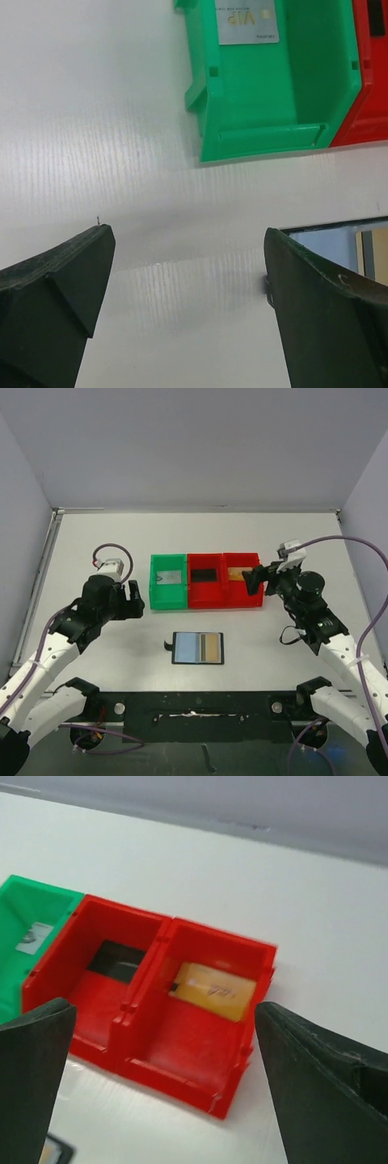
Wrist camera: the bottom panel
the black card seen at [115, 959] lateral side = left
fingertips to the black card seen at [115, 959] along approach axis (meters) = 0.200
